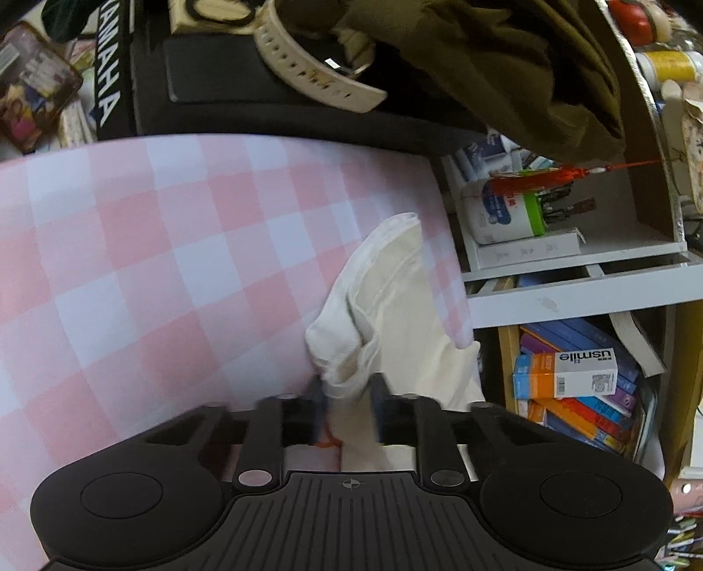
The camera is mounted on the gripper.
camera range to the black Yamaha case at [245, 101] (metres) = 0.12
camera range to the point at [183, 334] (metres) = 0.11
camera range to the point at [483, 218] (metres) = 0.38
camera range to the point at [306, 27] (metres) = 0.14
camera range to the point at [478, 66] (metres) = 0.13
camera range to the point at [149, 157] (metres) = 0.10
